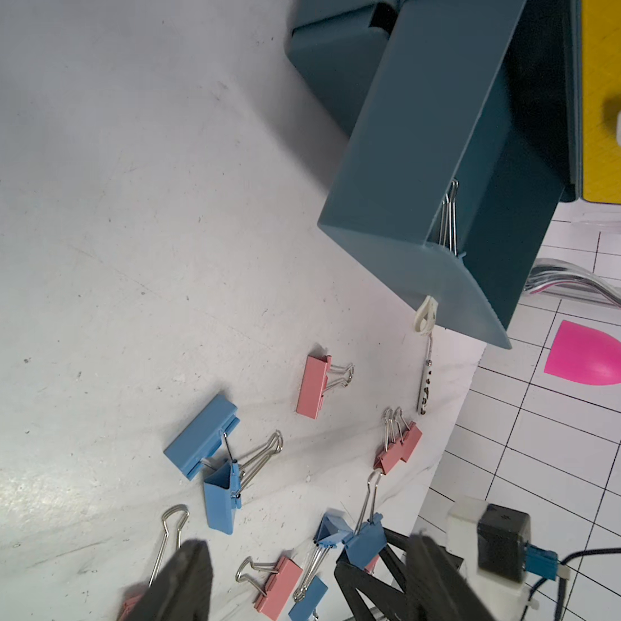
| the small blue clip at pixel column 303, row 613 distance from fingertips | 43.2 cm. |
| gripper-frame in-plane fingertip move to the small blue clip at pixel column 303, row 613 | 0.7 cm right and 38.4 cm down. |
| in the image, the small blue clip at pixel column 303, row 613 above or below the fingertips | Below. |
